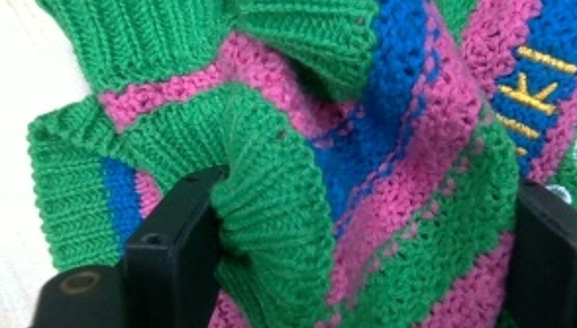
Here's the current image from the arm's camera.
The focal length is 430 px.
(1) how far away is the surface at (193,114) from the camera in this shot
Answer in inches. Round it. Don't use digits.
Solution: Three inches.
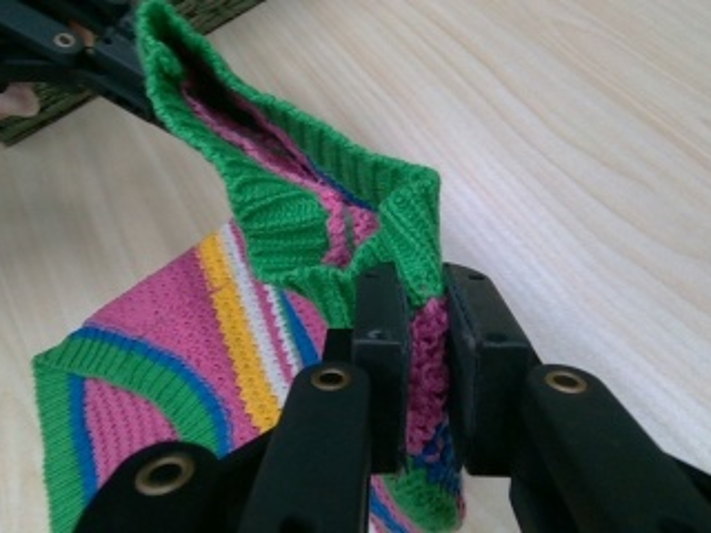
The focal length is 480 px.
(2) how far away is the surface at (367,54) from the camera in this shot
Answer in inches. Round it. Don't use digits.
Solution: Eleven inches.
